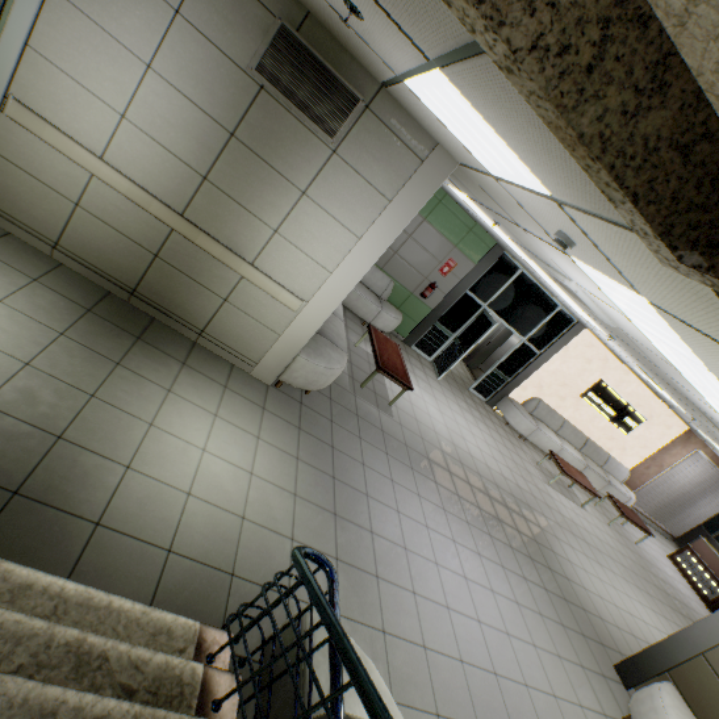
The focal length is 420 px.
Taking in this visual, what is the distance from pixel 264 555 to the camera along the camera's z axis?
3446 mm

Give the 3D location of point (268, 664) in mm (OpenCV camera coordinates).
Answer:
(-425, 1426, 2004)

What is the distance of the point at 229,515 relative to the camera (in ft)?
11.4

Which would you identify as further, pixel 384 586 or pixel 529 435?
pixel 529 435

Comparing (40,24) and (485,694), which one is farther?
(485,694)

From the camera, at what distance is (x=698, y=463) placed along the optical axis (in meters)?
14.0

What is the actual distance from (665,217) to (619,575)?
10.4m

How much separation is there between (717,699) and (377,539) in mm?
4617

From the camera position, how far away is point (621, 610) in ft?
25.4

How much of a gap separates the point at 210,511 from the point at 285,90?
12.0ft

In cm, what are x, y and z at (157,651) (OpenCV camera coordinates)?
(-103, 148, 217)

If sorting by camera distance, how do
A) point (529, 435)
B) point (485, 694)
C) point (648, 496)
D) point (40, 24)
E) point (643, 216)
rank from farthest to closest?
1. point (648, 496)
2. point (529, 435)
3. point (485, 694)
4. point (40, 24)
5. point (643, 216)

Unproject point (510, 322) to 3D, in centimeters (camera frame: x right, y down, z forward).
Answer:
(394, -97, 1094)

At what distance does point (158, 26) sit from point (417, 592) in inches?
224

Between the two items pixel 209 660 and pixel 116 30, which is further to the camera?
pixel 116 30

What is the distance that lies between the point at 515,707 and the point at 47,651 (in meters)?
4.20

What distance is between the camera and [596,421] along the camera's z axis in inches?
506

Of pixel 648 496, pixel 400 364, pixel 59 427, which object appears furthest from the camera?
pixel 648 496

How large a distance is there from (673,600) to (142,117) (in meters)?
14.3

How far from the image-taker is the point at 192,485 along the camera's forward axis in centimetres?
345

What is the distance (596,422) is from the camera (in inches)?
507

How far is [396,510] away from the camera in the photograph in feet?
17.0

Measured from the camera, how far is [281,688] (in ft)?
7.87
